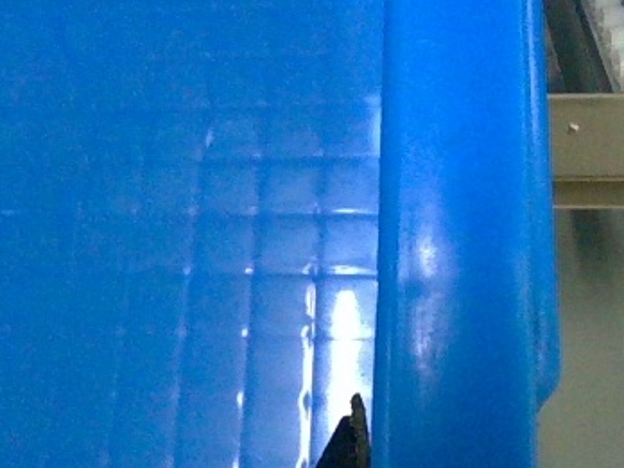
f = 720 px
What's the depth of the point at <169, 178> in this frame? Round it. -> ~26 cm
What is the depth value of the point at <395, 29>? Round it. -> ~8 cm
Looking at this photo, what's the depth of the point at <402, 81>? Round it. -> ~8 cm
depth of the point at <130, 429>
Round it. -> ~23 cm
Looking at this photo, would you say the point at <476, 140> is nearer to the camera than the point at <248, 92>? (Y/N) -> Y
